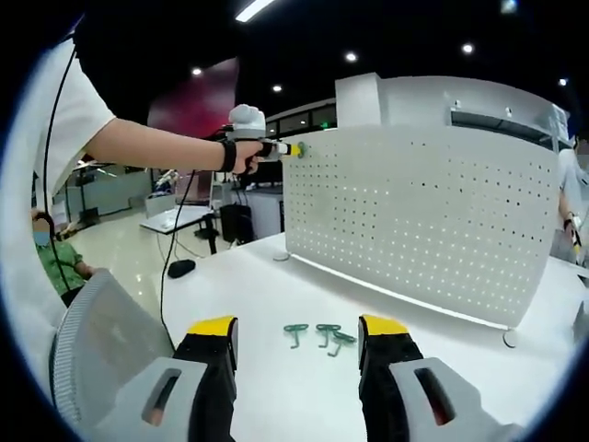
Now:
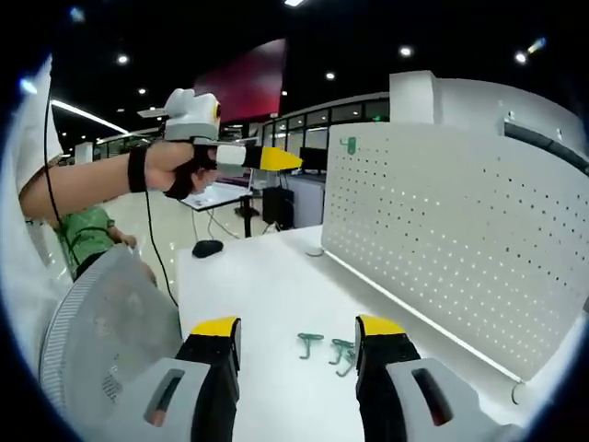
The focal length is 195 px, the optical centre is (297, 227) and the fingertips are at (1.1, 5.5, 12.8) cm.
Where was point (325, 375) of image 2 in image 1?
[316, 359]
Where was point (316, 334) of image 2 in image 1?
[301, 324]
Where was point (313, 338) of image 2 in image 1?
[299, 329]
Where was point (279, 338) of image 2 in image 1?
[267, 334]
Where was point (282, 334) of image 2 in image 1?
[269, 330]
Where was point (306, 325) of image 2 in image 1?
[290, 317]
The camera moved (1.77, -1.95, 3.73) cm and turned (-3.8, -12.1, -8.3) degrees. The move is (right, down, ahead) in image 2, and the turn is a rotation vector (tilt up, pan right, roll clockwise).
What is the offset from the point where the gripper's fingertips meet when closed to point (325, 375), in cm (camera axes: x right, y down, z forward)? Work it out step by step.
Same point in image 1: (316, 359)
Lens distortion: too large to triangulate
Estimated depth ≈ 22.1 cm
Right of the camera ≈ 4.0 cm
Down from the camera ≈ 21.4 cm
Offset = (right, down, depth) − fingertips = (4.0, 21.4, 22.1) − (1.1, 5.5, 12.8) = (2.9, 15.9, 9.3) cm
Between the fingers? no
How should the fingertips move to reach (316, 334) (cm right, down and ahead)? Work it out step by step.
Same point in image 1: (301, 324)
Lens distortion: too large to triangulate
Estimated depth ≈ 29.9 cm
Right of the camera ≈ 3.3 cm
Down from the camera ≈ 18.4 cm
Offset = (right, down, depth) − fingertips = (3.3, 18.4, 29.9) − (1.1, 5.5, 12.8) = (2.2, 12.9, 17.1) cm
Between the fingers? no
